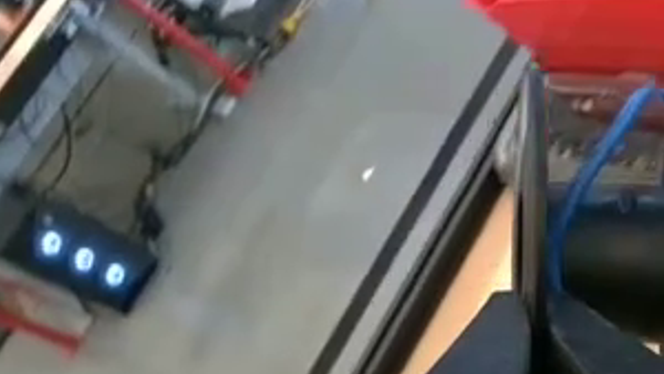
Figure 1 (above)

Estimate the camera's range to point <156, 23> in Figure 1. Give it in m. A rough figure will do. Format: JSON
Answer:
{"estimate_m": 2.9}
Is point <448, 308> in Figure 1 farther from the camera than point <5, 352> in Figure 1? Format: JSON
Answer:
{"estimate": false}
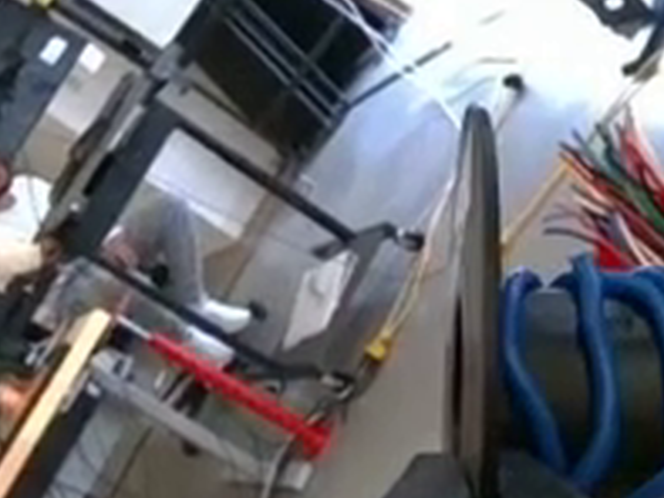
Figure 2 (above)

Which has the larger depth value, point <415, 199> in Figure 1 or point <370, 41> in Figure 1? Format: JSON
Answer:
{"estimate": "point <370, 41> in Figure 1"}
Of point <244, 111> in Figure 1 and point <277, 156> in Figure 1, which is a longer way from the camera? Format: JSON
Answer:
{"estimate": "point <244, 111> in Figure 1"}
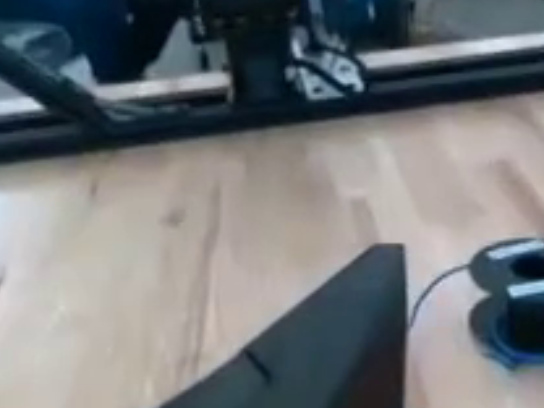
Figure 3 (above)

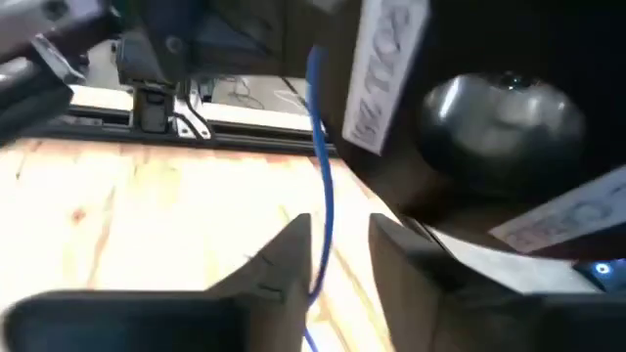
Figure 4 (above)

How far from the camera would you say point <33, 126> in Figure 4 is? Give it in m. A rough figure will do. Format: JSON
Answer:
{"estimate_m": 0.1}
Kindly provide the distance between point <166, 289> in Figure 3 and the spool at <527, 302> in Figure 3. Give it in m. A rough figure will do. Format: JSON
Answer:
{"estimate_m": 0.2}
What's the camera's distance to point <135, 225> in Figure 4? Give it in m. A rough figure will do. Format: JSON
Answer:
{"estimate_m": 0.3}
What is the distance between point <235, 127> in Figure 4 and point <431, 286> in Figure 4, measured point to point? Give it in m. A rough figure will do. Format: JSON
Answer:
{"estimate_m": 0.5}
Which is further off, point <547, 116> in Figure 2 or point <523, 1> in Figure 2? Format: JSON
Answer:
{"estimate": "point <523, 1> in Figure 2"}
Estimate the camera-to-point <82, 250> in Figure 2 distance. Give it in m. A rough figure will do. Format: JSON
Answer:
{"estimate_m": 3.2}
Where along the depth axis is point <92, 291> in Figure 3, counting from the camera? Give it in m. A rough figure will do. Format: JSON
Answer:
{"estimate_m": 0.5}
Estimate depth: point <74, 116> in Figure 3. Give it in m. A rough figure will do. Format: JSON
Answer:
{"estimate_m": 0.7}
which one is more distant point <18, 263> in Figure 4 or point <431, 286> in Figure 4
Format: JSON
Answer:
{"estimate": "point <18, 263> in Figure 4"}
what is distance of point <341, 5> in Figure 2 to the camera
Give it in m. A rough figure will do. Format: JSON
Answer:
{"estimate_m": 4.2}
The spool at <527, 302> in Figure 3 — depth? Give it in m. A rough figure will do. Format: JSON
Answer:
{"estimate_m": 0.4}
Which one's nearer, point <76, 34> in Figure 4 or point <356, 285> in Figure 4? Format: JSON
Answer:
{"estimate": "point <76, 34> in Figure 4"}
